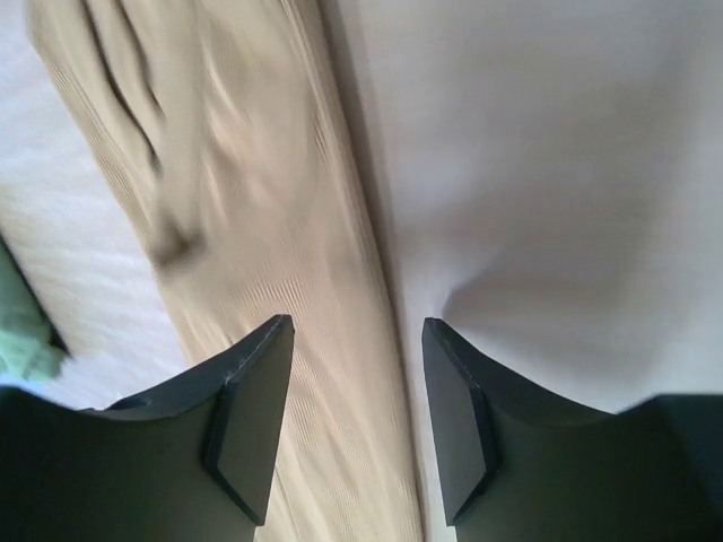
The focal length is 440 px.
Distance from the fingertips to the ribbed tan cloth at 201,102: 10.6 cm.
Projected onto the approach axis, the distance from the fingertips to the green cloth at 28,356 comes to 13.3 cm.
To center on the green cloth at 28,356, the arm must translate left.
